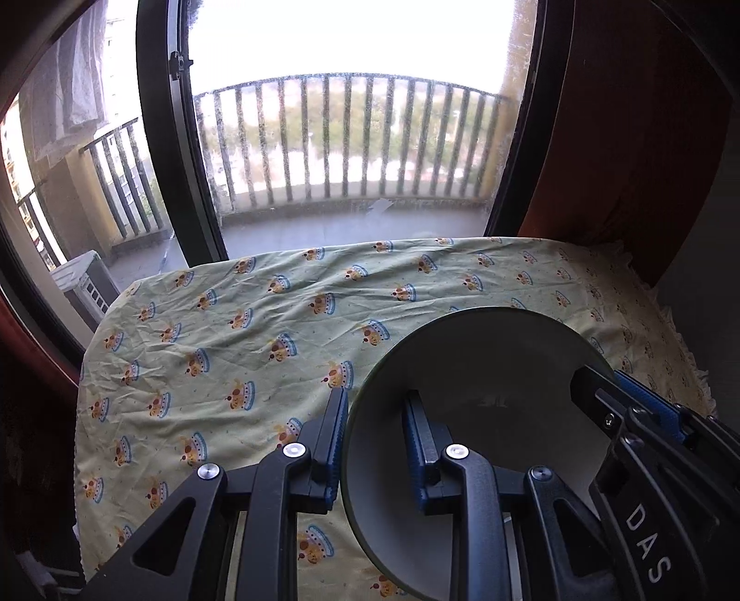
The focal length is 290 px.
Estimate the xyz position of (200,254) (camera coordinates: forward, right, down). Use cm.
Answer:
(54.6, -38.7, -15.4)

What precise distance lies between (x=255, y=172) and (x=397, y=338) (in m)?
0.482

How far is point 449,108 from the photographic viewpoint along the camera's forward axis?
1.597 feet

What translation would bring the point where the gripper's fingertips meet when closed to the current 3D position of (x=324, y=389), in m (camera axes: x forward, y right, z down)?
(0.172, -0.052, 0.037)

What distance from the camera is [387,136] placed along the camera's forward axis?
0.530 m

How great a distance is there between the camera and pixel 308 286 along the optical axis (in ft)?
1.342

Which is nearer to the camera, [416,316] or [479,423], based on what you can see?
[479,423]

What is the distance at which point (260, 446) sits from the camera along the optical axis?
0.257m

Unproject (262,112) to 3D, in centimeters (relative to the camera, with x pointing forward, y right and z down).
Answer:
(42.0, -21.8, -42.1)

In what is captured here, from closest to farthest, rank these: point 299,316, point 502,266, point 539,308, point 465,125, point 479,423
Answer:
1. point 479,423
2. point 299,316
3. point 539,308
4. point 502,266
5. point 465,125

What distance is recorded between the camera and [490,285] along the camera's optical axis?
0.439 meters

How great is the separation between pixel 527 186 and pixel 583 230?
0.592 ft

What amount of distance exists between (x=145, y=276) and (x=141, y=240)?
55.9 centimetres

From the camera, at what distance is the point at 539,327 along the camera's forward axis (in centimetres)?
11.6

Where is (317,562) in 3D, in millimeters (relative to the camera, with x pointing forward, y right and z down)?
(191, -51, 222)

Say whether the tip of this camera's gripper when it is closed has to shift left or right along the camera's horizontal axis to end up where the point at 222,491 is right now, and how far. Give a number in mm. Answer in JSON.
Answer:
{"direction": "left", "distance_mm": 40}

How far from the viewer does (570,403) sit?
110mm

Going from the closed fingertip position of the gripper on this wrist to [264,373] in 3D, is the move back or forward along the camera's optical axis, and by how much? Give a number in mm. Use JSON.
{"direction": "forward", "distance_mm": 185}

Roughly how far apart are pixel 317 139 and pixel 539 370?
599 millimetres

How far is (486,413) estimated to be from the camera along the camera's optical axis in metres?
0.126

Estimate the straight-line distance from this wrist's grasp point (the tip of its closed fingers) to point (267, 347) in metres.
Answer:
0.245

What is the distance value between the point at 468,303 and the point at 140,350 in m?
0.496

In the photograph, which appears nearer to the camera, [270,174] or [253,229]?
[270,174]

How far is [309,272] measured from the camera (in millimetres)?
425

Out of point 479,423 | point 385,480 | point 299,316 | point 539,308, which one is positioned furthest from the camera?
point 539,308
